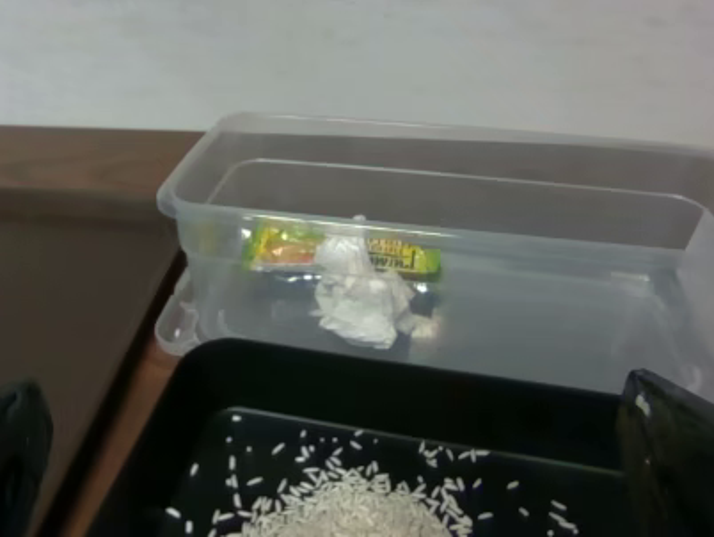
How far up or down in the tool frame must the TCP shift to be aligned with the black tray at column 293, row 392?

Go 12.8 cm down.

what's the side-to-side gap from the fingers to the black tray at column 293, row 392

1.5 cm left, more or less.

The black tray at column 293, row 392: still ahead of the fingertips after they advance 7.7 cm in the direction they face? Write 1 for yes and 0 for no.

1

